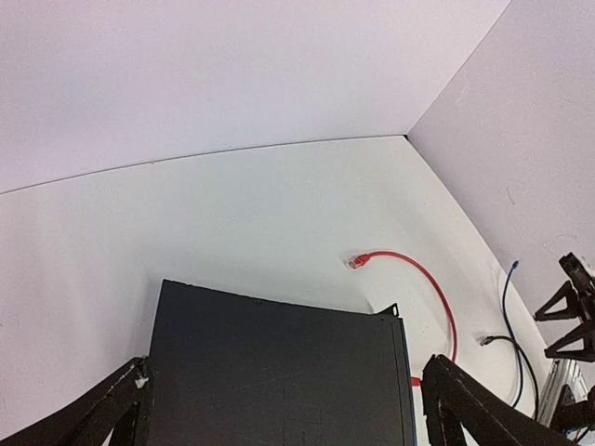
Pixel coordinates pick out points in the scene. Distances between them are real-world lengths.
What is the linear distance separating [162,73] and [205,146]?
155 mm

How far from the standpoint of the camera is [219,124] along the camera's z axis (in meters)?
0.44

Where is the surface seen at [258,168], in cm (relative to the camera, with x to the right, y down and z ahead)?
(-4.7, -7.7, 49.3)

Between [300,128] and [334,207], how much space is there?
156 millimetres

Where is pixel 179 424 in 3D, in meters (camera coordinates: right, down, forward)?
(-0.092, 0.174, 0.217)

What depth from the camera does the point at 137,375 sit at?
0.08 metres

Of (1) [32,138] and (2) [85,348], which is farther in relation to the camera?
(1) [32,138]

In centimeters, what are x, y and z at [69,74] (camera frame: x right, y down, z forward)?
(-22.5, -14.7, 24.8)

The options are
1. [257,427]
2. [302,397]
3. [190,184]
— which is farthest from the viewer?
[190,184]

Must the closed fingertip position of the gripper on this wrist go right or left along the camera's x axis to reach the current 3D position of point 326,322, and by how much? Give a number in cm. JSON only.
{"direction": "right", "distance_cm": 4.2}

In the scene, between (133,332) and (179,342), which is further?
(133,332)

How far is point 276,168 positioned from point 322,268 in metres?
0.18

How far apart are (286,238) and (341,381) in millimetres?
207

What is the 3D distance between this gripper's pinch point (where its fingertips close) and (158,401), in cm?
19.8

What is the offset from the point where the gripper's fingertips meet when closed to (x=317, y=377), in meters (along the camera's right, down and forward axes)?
(0.029, 0.108, 0.197)

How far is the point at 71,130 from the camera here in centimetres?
30.1

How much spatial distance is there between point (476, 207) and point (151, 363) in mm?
756

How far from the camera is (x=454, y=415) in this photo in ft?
0.24

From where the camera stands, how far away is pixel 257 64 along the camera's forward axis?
0.38 m

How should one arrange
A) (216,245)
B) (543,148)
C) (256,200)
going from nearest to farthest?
(216,245) < (256,200) < (543,148)

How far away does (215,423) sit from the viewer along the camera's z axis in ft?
0.75

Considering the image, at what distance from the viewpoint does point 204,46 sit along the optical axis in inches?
12.45

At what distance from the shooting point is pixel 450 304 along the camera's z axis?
488 millimetres

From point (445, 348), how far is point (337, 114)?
1.477ft

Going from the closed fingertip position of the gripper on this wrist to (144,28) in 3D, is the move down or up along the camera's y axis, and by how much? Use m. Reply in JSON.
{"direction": "up", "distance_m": 0.244}

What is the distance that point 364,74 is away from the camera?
0.50 metres

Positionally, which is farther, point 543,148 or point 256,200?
point 543,148
